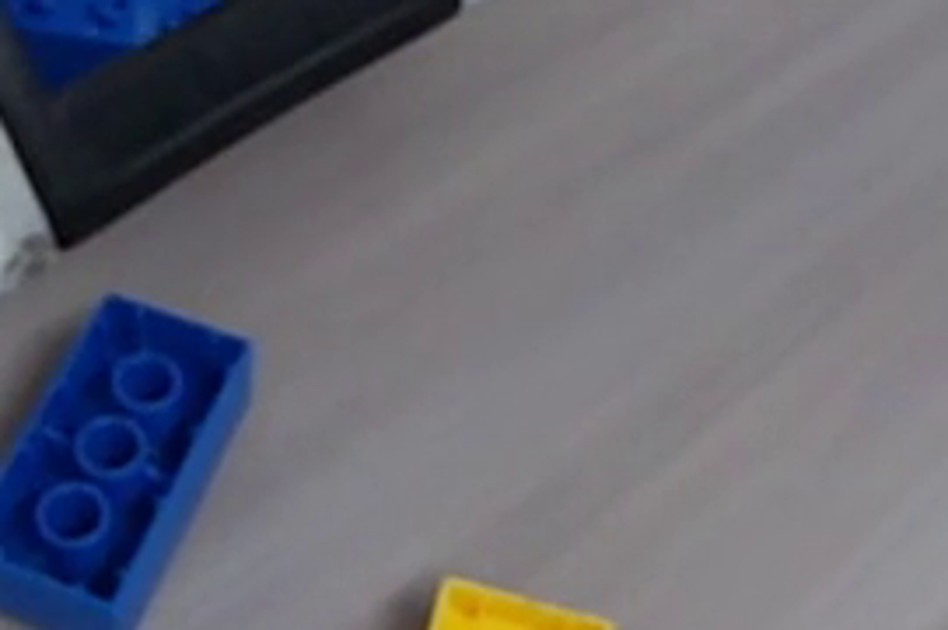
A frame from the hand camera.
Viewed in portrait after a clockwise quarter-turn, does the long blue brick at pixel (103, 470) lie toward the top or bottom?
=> top
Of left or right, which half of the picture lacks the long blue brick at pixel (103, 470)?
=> right
